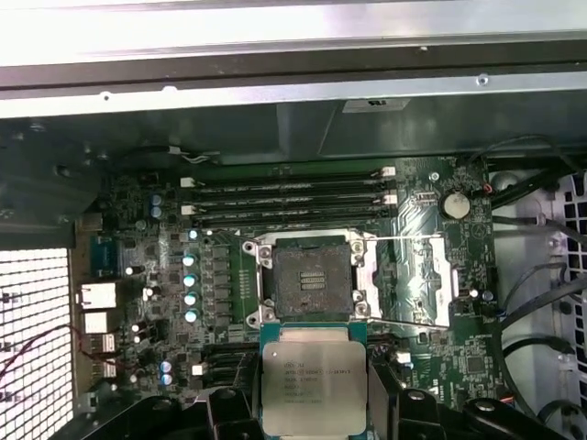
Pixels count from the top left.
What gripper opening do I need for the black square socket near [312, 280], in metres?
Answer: roughly 0.057 m
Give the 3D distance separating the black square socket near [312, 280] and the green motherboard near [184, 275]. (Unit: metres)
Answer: roughly 0.097 m
